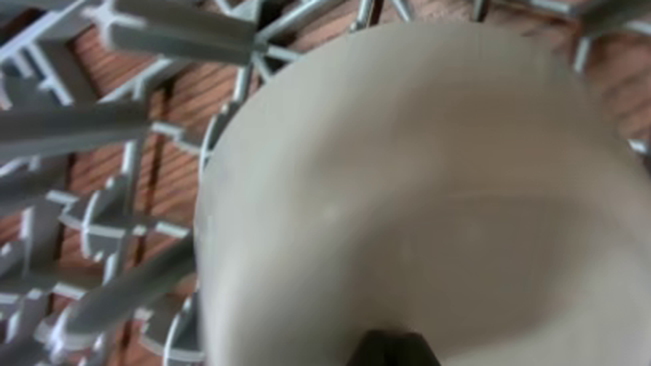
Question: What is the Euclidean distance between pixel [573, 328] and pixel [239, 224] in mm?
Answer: 62 millimetres

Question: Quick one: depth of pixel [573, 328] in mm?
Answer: 87 millimetres

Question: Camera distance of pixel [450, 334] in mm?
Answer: 90 millimetres

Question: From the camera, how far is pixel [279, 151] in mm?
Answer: 97 millimetres

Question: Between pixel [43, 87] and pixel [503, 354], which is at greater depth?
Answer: Pixel [43, 87]

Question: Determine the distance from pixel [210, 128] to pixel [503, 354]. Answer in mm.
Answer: 127 millimetres

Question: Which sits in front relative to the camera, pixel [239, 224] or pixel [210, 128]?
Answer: Pixel [239, 224]

